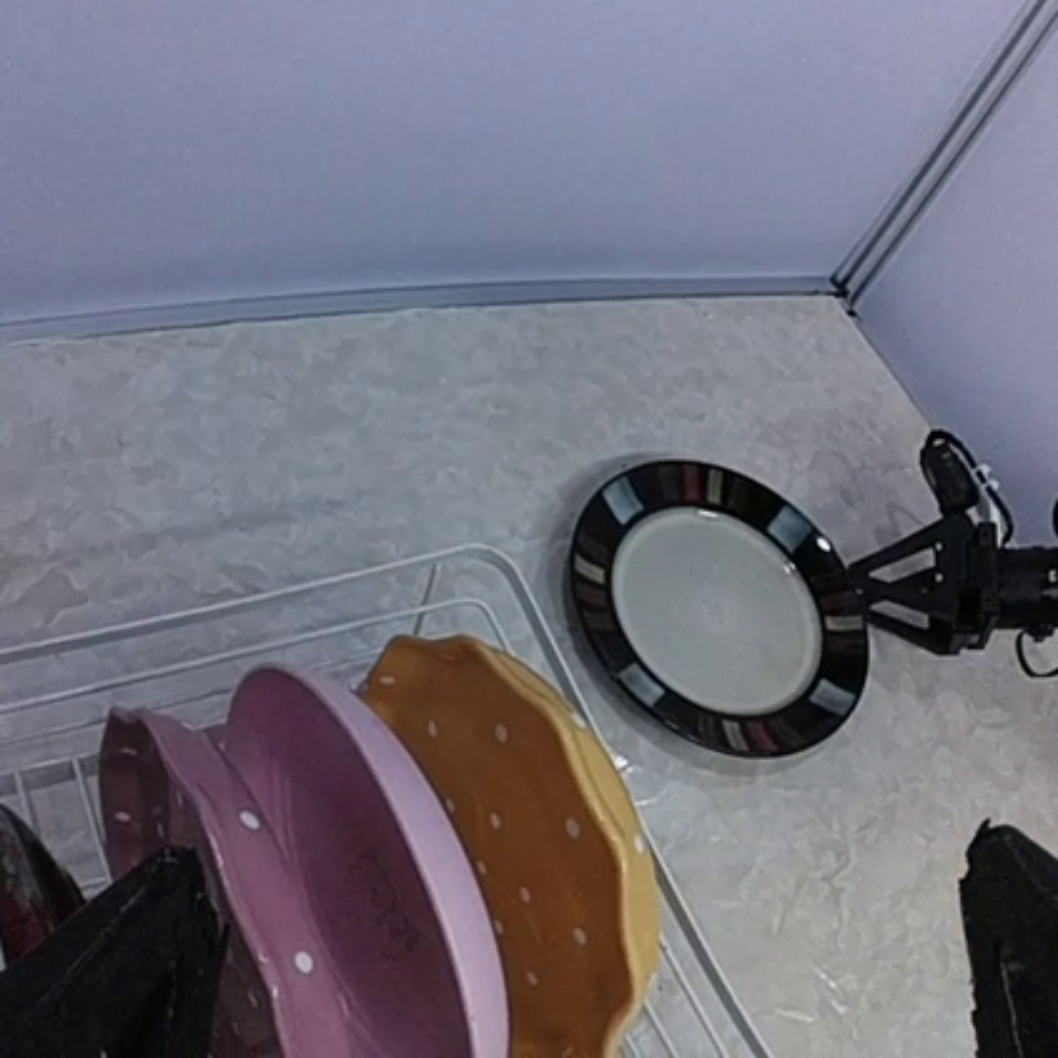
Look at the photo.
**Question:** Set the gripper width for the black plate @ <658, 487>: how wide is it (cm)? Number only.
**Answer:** 21.8

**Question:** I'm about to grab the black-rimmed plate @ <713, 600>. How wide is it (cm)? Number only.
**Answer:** 21.8

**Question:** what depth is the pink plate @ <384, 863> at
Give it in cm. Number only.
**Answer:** 24.9

